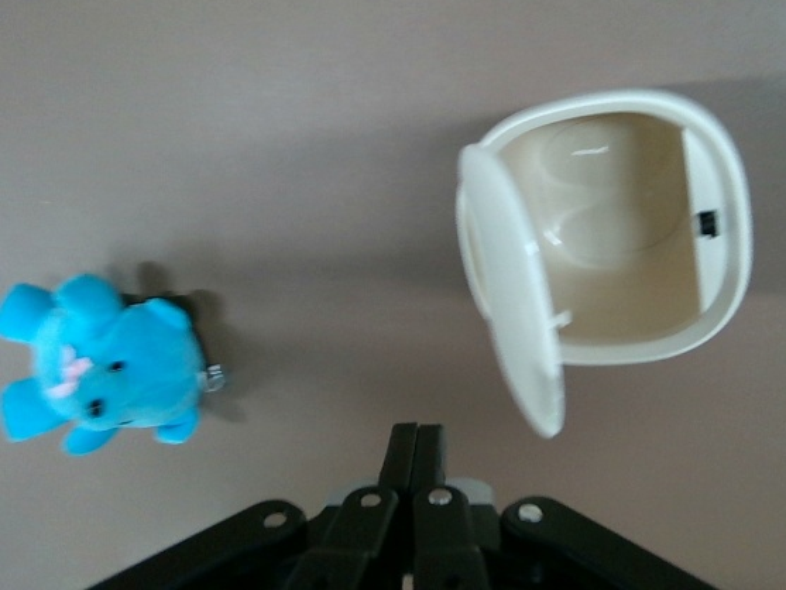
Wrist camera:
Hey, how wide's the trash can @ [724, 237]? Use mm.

135

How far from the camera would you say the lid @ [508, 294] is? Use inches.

8.7

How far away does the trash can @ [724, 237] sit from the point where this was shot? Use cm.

23.7

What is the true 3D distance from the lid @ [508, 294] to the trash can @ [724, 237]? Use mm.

100

